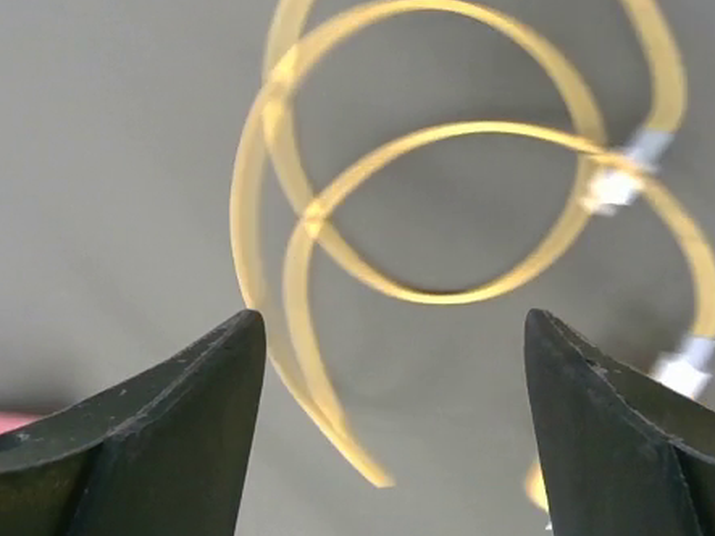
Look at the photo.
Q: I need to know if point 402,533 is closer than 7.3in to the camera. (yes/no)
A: No.
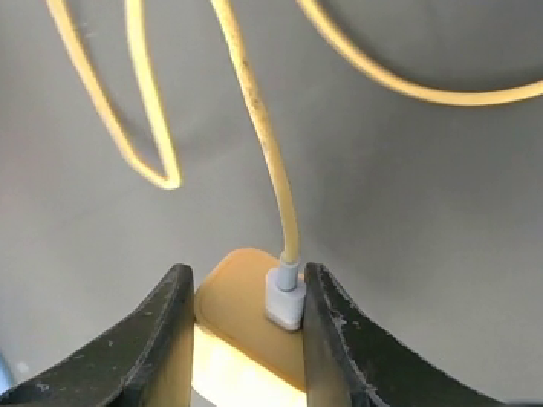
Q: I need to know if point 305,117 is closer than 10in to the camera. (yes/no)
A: Yes.
